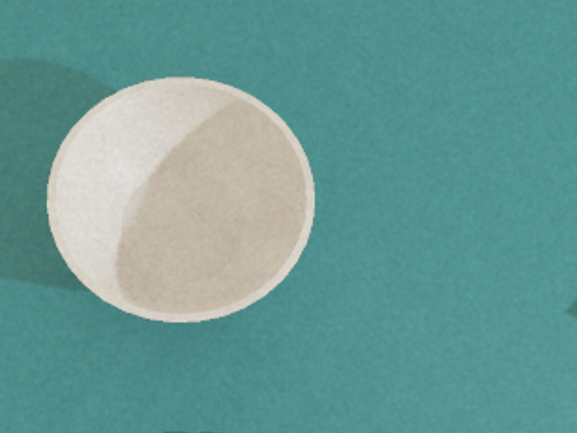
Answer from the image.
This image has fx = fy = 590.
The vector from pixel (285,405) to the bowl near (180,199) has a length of 9.6 cm.
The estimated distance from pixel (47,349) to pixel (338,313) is 11.9 cm.
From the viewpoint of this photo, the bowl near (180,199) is 25.2 cm away.
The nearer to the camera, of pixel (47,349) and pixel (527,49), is pixel (47,349).
